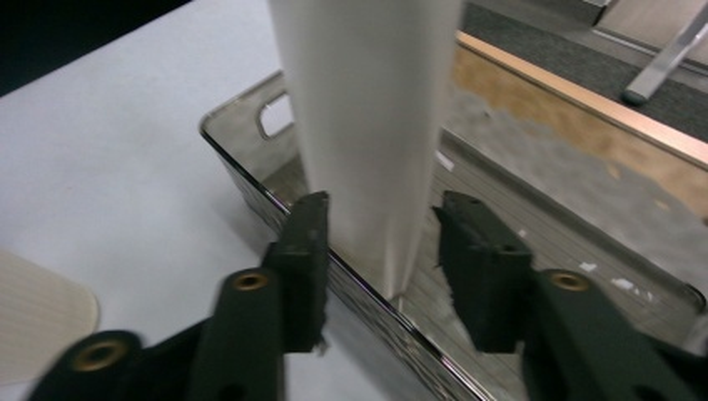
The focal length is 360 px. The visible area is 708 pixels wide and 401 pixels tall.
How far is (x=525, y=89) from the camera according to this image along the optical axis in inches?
8.23

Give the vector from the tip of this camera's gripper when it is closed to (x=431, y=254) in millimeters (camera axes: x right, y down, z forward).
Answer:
(41, 28, 118)

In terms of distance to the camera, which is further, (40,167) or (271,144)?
(40,167)

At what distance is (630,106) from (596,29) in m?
0.399

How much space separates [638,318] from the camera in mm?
204

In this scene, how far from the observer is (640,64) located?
122.9 centimetres

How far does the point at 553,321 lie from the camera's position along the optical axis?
0.203 ft

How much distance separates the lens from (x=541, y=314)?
0.066 metres

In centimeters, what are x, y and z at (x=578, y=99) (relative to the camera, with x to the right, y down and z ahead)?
(12.1, -5.4, 19.4)

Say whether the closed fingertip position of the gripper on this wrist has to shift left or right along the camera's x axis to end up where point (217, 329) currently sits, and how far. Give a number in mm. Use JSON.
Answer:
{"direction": "left", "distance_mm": 31}

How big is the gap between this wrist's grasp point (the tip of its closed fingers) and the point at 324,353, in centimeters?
12.4

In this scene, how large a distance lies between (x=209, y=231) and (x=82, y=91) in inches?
8.51

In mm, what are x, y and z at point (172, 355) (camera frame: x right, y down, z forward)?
(-31, 27, 62)

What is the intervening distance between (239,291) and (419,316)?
0.165 m

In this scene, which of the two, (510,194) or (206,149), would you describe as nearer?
(510,194)

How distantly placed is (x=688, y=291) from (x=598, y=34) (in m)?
1.482

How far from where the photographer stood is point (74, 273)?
0.241m

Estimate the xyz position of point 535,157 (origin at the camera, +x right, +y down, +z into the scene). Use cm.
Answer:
(11.9, -2.8, 23.7)

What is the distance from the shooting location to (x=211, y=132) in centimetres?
20.3

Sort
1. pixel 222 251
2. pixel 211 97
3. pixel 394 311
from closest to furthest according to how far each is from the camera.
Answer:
pixel 394 311 < pixel 222 251 < pixel 211 97

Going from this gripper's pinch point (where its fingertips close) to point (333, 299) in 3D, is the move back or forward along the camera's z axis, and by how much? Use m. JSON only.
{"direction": "forward", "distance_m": 0.108}

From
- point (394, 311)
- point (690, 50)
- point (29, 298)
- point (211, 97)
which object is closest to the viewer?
point (394, 311)

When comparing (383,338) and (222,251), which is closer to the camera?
(383,338)

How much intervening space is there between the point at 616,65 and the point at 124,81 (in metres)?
1.473

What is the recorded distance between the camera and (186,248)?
0.245 meters

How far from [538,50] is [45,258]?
4.904 ft

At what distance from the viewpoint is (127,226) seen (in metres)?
0.258
